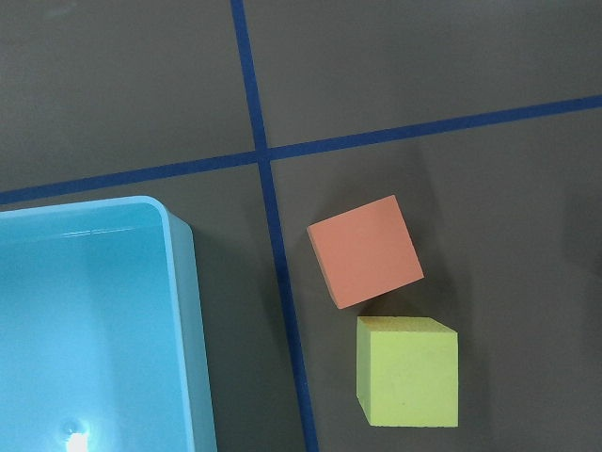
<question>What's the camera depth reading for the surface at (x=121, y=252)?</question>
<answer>34.9 cm</answer>
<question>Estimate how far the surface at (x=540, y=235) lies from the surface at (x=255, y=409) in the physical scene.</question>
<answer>27.4 cm</answer>
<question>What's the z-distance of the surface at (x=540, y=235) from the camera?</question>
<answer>36.1 cm</answer>
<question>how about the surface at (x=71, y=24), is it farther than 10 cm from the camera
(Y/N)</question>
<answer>Y</answer>
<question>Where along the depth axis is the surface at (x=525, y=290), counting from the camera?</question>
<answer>36.0 cm</answer>
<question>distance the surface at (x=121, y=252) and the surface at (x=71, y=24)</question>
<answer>19.1 cm</answer>
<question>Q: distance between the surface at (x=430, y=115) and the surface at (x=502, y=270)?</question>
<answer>14.1 cm</answer>
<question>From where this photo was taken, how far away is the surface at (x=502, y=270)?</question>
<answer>36.0 cm</answer>
